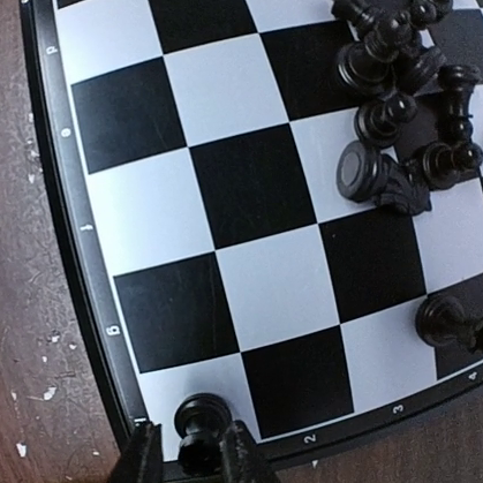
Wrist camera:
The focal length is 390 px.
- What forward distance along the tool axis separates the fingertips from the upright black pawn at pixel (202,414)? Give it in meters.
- 0.010 m
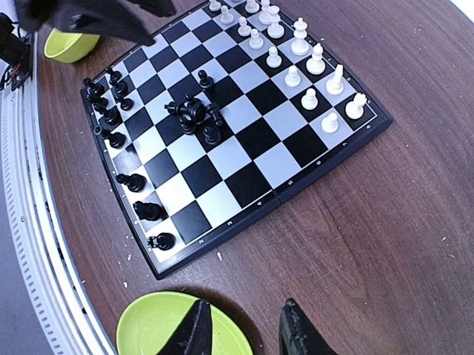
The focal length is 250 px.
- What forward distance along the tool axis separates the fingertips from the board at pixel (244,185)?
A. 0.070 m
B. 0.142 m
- B
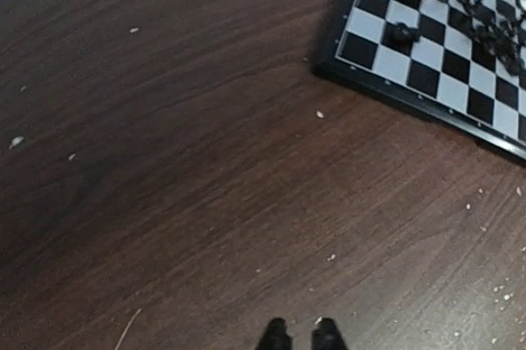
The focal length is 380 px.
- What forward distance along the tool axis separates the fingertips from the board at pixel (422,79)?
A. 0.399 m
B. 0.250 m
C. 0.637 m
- B
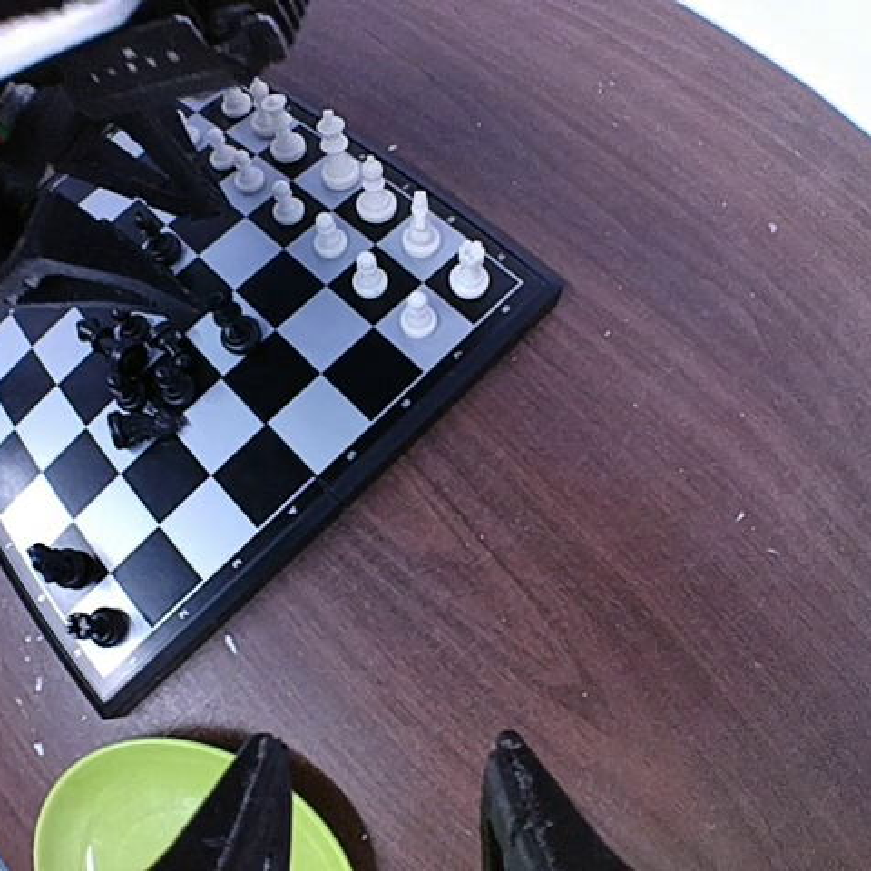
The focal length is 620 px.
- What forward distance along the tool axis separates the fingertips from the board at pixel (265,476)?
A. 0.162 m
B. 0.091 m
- A
